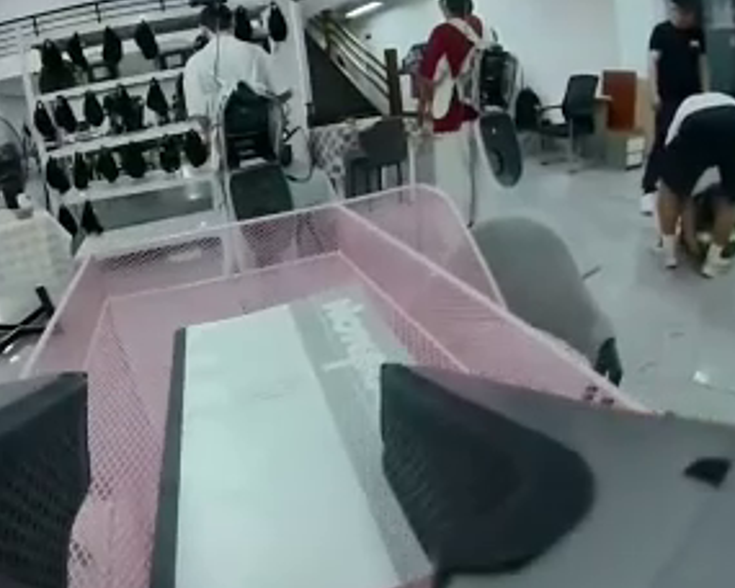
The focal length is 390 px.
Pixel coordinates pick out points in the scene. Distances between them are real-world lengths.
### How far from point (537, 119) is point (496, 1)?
Close to 1.79 meters.

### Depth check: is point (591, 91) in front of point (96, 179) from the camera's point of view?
no

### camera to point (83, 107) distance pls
1.93 meters.

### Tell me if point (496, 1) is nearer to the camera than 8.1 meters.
yes

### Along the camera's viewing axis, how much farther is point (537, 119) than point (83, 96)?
Roughly 3.24 meters farther from the camera.

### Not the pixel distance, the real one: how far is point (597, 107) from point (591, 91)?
0.22 meters or so.

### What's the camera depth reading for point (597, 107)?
Roughly 4.20 meters from the viewpoint.

